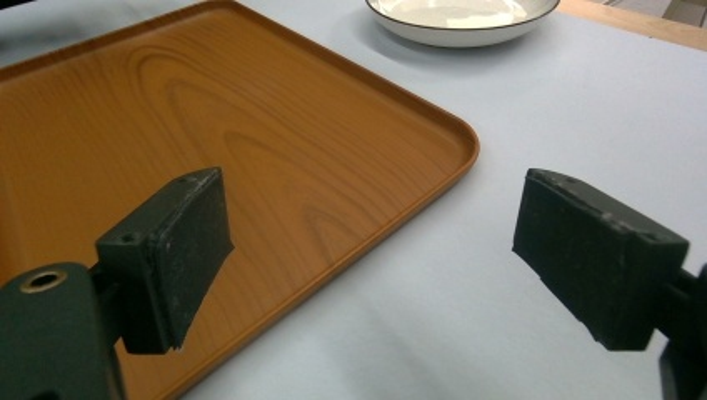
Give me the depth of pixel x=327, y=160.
23.8 cm
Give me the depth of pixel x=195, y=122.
27.7 cm
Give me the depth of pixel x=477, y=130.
25.0 cm
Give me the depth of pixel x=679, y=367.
6.2 cm
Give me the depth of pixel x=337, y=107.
27.6 cm
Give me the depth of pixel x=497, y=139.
24.3 cm
